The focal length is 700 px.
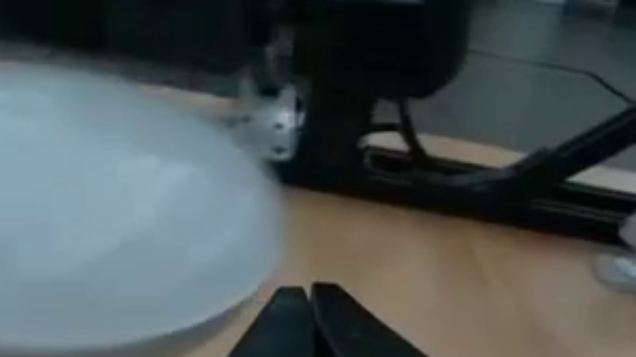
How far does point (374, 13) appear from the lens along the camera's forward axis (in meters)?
0.21

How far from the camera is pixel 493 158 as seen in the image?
68.2 centimetres

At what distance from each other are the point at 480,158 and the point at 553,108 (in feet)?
10.17

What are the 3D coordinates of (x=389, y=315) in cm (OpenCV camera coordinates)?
(4.1, 8.1, 41.5)

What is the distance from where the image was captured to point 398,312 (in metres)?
0.42

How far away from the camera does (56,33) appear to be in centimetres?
18.1

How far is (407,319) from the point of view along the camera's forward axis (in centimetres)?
41.4

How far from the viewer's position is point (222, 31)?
21.6 cm

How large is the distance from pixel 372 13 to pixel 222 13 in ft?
0.15

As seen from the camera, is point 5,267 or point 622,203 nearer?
point 5,267

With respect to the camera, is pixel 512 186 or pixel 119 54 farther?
pixel 512 186

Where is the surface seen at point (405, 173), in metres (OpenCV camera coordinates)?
(0.067, -0.004, 0.560)

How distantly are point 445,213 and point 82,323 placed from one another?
1.557ft

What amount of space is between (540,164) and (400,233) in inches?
5.08

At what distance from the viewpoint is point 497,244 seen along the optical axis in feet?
1.74

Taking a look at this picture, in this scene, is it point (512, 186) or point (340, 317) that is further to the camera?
point (512, 186)

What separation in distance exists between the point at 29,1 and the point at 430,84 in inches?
4.49

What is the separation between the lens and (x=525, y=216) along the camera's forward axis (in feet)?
1.84

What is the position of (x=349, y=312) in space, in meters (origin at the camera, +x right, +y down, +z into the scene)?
(0.004, 0.018, 0.095)

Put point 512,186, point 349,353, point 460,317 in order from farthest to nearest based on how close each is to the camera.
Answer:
1. point 512,186
2. point 460,317
3. point 349,353

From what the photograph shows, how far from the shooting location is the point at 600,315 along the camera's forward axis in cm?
46.8

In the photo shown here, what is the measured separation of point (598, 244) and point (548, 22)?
5.17 m

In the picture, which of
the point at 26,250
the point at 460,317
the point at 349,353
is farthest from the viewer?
the point at 460,317
